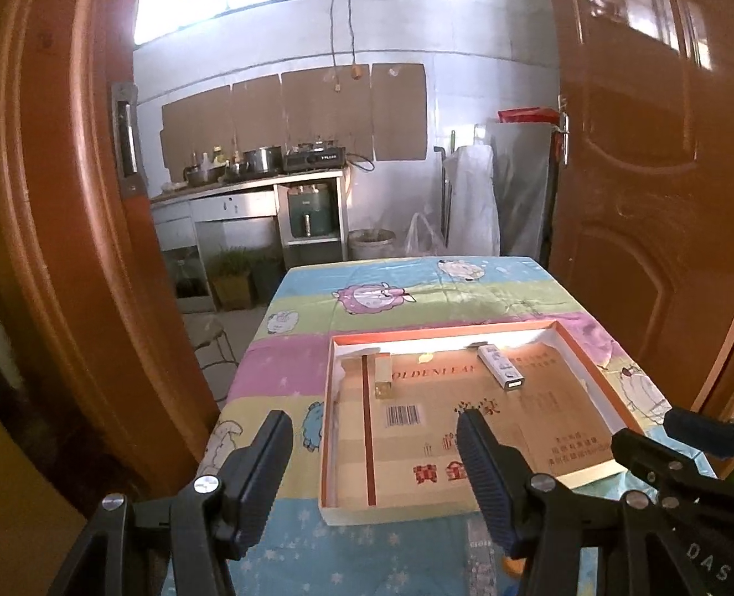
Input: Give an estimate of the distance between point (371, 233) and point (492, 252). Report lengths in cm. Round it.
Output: About 86 centimeters apart.
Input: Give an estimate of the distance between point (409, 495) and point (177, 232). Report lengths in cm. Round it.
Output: About 193 centimeters apart.
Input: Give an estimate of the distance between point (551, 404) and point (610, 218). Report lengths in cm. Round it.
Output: About 71 centimeters apart.
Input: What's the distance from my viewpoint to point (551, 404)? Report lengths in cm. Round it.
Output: Somewhere near 31 centimeters.
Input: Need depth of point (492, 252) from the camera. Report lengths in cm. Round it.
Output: About 150 centimeters from the camera.
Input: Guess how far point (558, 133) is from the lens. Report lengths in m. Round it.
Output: The camera is 0.93 meters from point (558, 133).
